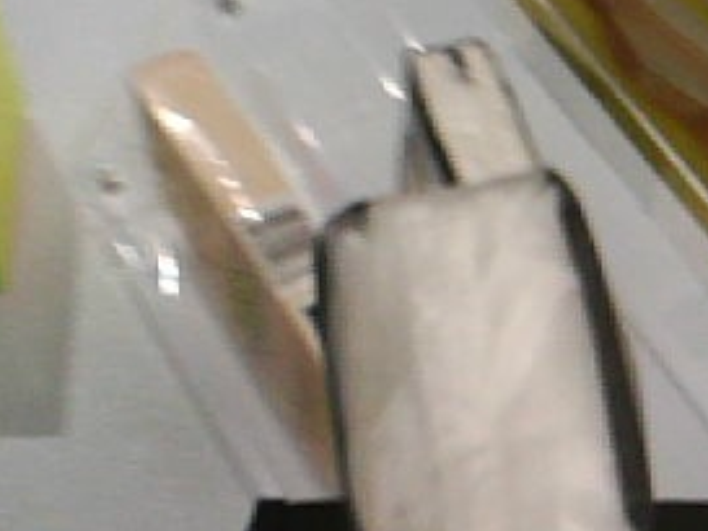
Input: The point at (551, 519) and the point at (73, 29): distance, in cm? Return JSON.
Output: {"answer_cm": 47.6}
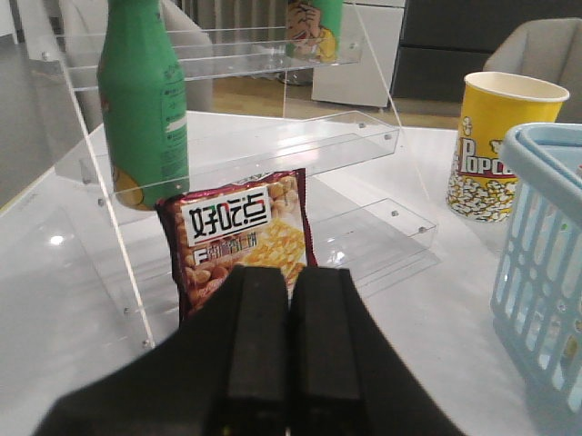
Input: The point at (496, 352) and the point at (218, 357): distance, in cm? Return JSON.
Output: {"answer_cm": 40.0}
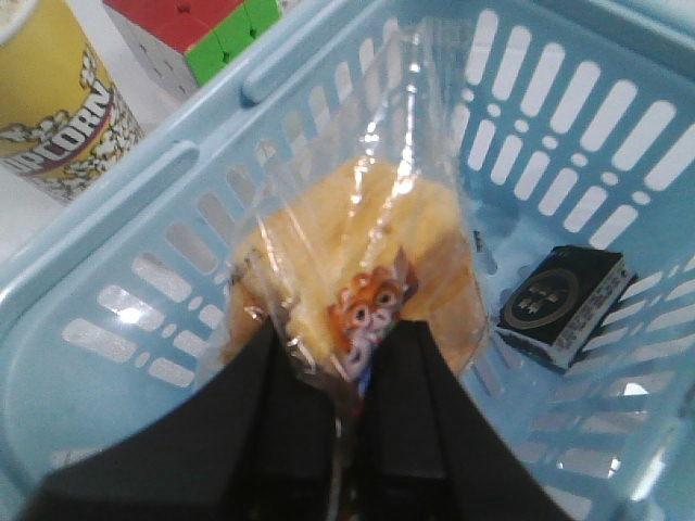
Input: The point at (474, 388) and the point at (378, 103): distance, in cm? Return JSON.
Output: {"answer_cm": 24.1}
